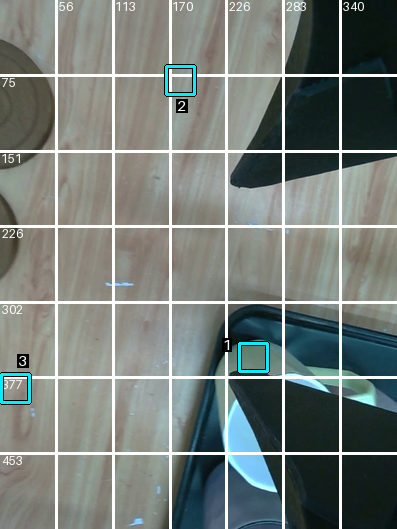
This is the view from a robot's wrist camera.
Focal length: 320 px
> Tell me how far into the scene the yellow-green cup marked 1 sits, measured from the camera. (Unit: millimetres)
257
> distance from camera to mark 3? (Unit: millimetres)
314
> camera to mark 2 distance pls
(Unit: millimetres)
297
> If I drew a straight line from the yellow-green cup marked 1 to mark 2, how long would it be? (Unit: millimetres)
256
